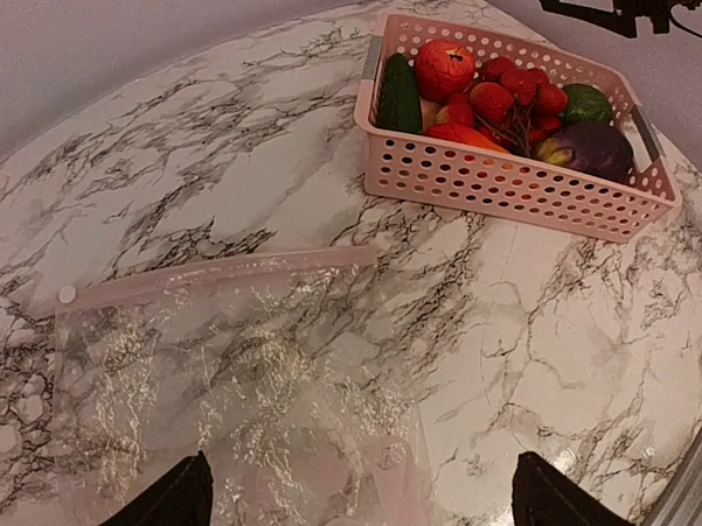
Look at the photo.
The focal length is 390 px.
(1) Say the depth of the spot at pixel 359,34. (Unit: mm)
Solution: 480
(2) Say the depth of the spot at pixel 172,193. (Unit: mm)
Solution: 336
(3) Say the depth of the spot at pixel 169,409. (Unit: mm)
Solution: 246
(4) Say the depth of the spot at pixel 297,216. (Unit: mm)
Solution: 328
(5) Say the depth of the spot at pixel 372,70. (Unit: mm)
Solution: 301
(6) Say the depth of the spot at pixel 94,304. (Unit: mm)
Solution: 279
